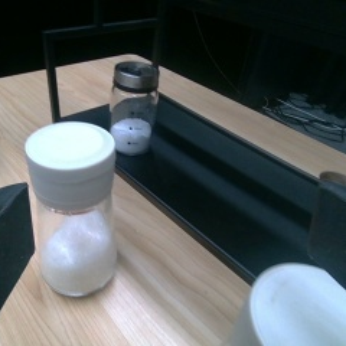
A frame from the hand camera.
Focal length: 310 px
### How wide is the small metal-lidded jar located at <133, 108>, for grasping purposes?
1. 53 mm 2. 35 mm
1

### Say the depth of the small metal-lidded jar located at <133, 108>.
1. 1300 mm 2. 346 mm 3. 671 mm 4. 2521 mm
2

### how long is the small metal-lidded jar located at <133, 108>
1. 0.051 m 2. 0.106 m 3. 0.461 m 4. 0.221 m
2

